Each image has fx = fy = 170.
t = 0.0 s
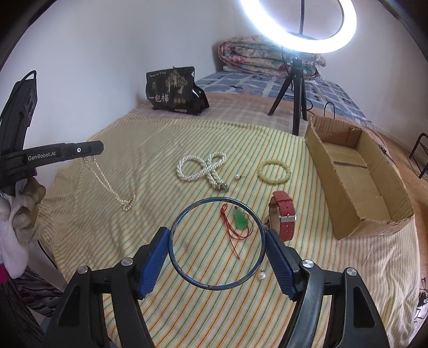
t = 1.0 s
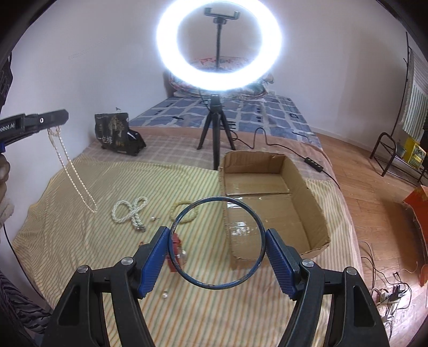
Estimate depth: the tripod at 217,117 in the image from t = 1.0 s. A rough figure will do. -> I'd say 39 cm.
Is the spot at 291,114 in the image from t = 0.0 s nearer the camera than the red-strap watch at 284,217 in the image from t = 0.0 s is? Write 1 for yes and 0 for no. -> 0
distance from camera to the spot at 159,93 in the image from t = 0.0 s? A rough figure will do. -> About 47 cm from the camera.
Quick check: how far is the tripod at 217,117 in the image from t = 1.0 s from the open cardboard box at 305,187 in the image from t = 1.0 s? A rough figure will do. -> 27 cm or so.
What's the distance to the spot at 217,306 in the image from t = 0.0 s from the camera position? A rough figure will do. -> Close to 15 cm.
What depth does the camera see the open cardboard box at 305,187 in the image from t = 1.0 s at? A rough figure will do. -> It's 31 cm away.
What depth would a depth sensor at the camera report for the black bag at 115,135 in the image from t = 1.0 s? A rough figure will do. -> Somewhere near 47 cm.
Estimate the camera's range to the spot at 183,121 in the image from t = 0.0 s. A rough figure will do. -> 43 cm from the camera.
